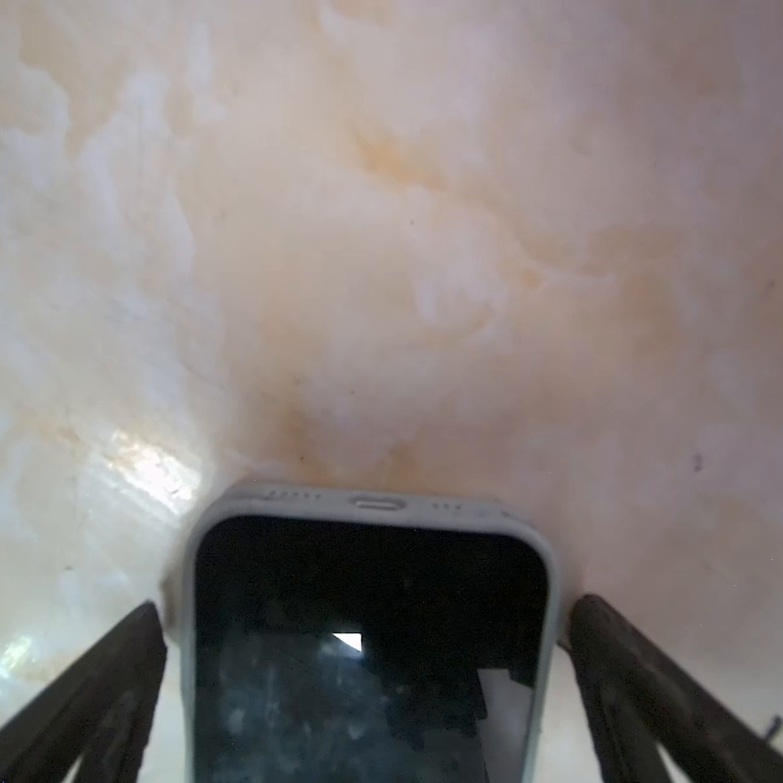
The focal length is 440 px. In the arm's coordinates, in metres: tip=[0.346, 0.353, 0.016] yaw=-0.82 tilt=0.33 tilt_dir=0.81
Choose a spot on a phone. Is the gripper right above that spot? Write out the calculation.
Phone: at (369, 650)
Spot straight below the gripper: (371, 627)
Offset right in the picture ~ 0.000 m
Offset up in the picture ~ -0.001 m
Picture right, in the arm's axes = (cos(yaw), sin(yaw)) = (cos(-0.82), sin(-0.82)) = (0.682, -0.731)
Picture up, in the arm's axes = (-sin(yaw), cos(yaw)) = (0.731, 0.682)
Move = offset right * picture right + offset up * picture up = 0.000 * (0.682, -0.731) + (-0.001) * (0.731, 0.682) = (-0.001, -0.001) m
Target = tip + move = (0.346, 0.353) + (-0.001, -0.001) = (0.345, 0.352) m
Distance to move = sqrt((-0.001)**2 + (-0.001)**2) = 0.001 m
Lined up (within 0.02 m)? 0.001 < 0.02, so yes
